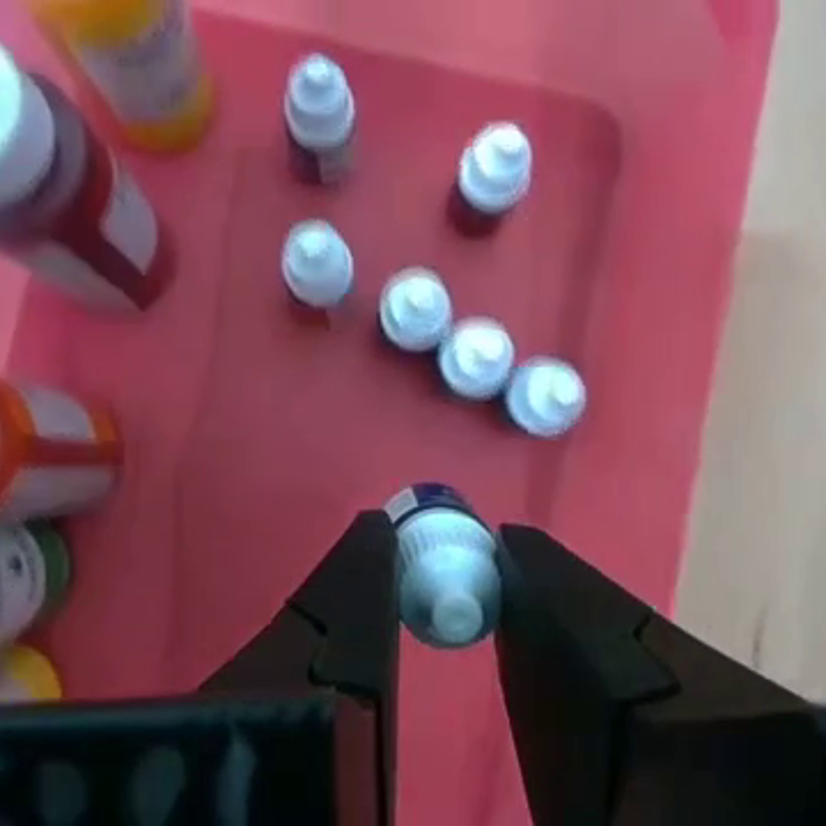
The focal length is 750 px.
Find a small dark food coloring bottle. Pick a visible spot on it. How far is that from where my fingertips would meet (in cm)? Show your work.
Where the fingertips would meet: pixel (456, 550), depth ~ 11.0 cm
Small dark food coloring bottle: pixel (317, 90), depth ~ 17.6 cm
Forward = object depth - fingertip depth = 17.6 - 11.0 = 6.6 cm
Right of the fingertips ~ -2.7 cm
Down from the fingertips ~ -9.7 cm
Straight-line distance = sqrt(forward**2 + right**2 + down**2) = sqrt(6.6**2 + (-2.7)**2 + (-9.7)**2) = 12.0 cm
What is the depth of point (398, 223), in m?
0.221
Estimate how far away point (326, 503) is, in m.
0.216
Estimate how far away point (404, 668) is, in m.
0.215
